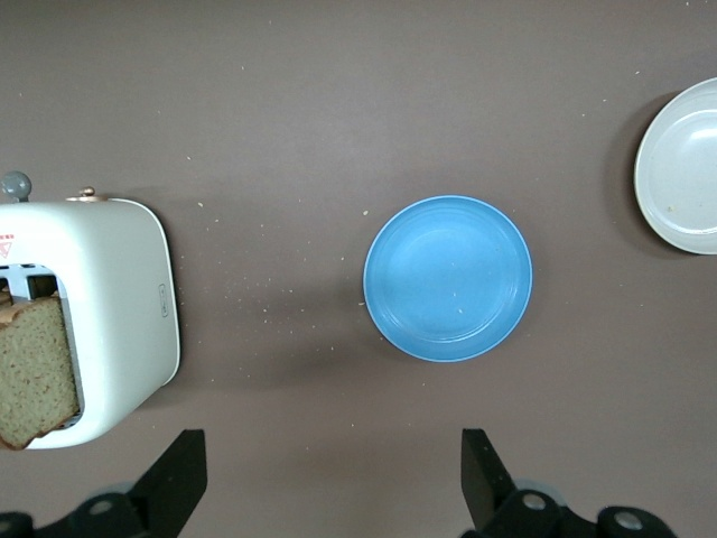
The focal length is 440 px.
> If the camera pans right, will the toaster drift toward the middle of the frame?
No.
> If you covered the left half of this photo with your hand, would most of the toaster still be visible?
No.
